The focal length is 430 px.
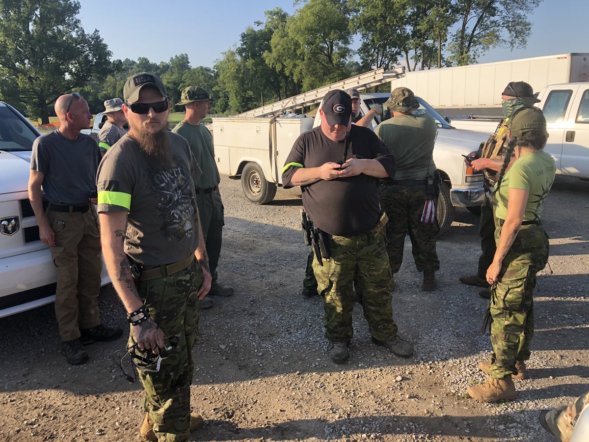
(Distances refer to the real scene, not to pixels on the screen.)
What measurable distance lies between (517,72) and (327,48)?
2999 centimetres

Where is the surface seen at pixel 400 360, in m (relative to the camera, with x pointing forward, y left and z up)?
(3.42, -0.85, -1.11)

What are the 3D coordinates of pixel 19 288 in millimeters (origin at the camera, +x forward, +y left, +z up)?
(3338, 2135, -521)

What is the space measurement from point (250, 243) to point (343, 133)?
11.6ft

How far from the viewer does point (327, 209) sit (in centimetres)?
318

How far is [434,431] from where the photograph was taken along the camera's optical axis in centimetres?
263

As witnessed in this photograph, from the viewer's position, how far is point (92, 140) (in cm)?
369

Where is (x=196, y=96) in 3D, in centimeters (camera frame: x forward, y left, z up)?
(422, 96, 123)

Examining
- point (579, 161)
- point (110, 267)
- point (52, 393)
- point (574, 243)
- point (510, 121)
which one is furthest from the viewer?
point (579, 161)

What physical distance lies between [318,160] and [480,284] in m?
2.60

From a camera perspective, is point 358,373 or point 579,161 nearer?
point 358,373

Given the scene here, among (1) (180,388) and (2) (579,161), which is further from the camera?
(2) (579,161)

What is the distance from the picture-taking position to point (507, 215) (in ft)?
8.97

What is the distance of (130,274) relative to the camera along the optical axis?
6.83 ft

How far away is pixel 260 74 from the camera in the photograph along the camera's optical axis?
5309cm

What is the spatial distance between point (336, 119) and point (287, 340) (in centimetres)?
193

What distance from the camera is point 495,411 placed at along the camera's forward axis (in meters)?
2.80

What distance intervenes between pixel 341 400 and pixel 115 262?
1814mm

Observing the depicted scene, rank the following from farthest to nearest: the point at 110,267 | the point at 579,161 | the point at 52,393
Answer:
the point at 579,161 > the point at 52,393 > the point at 110,267

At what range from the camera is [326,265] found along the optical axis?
334 cm

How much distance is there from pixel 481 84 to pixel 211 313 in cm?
1684

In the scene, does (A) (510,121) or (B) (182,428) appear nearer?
(B) (182,428)

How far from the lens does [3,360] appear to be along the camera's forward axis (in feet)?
11.6
